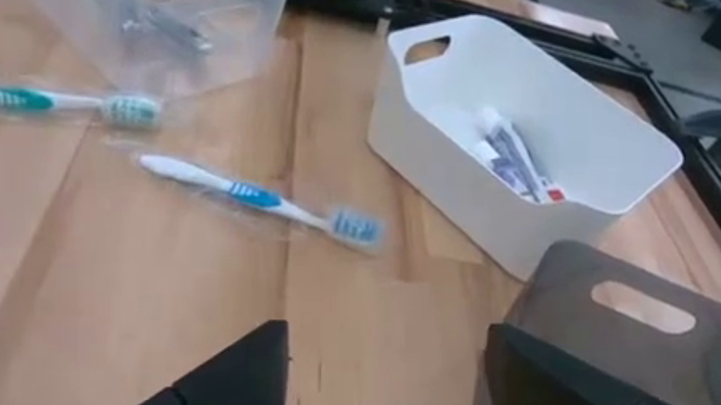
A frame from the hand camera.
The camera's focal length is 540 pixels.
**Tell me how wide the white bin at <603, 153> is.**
19.3 centimeters

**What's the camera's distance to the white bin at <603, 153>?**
41.5 centimeters

